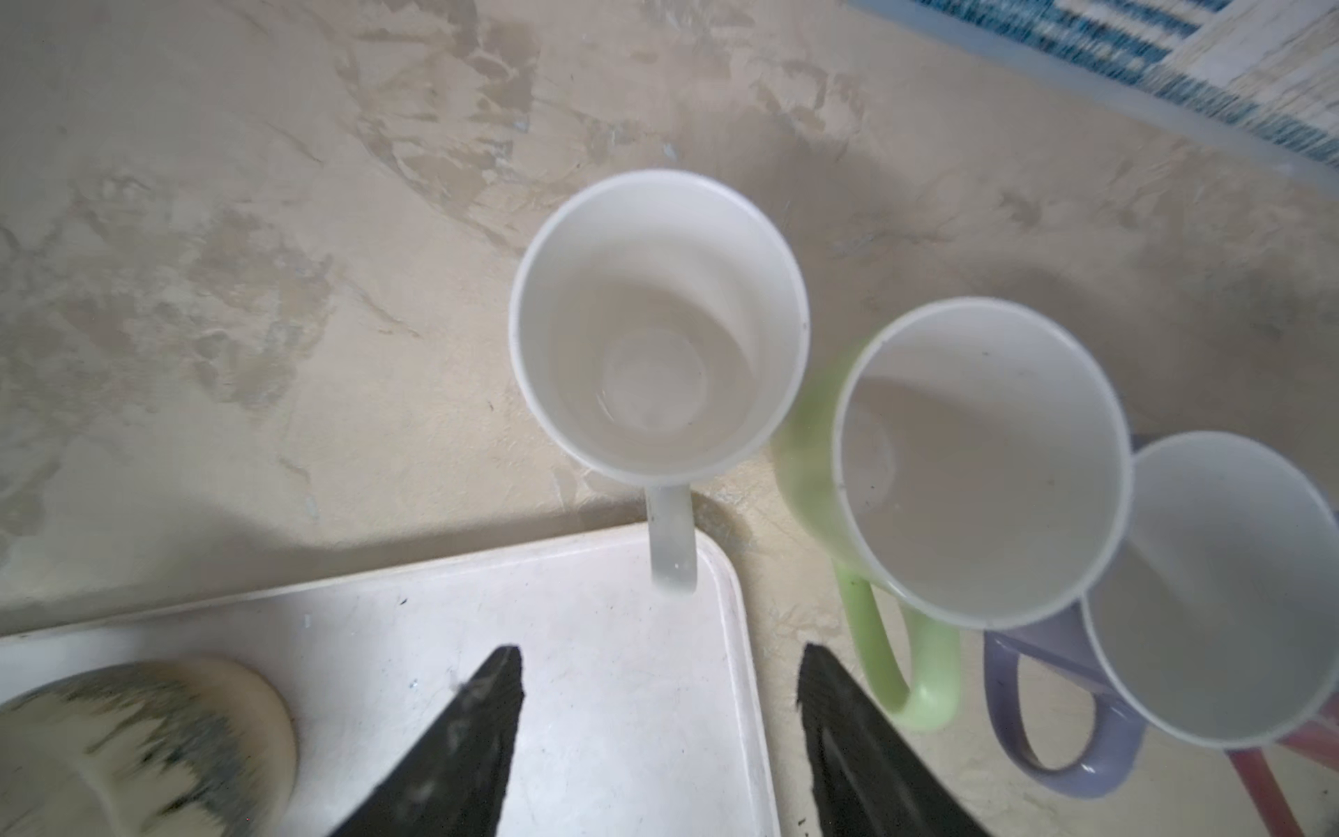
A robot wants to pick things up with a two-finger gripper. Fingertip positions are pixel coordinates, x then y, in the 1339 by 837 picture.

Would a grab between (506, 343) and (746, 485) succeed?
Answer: Yes

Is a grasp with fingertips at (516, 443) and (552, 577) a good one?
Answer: No

